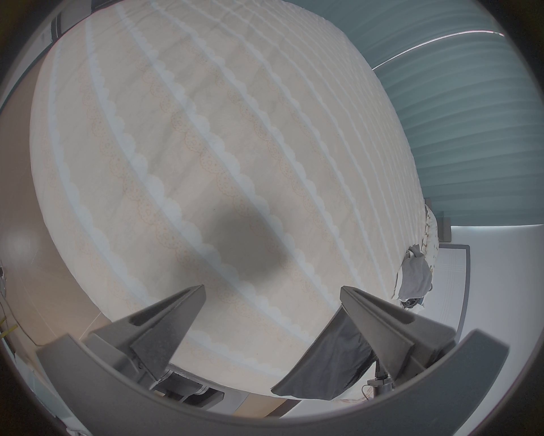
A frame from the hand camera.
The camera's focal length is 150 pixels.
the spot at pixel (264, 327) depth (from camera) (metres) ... 0.163
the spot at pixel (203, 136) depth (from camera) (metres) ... 0.136
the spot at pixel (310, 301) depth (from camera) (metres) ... 0.203
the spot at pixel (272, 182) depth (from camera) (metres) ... 0.175
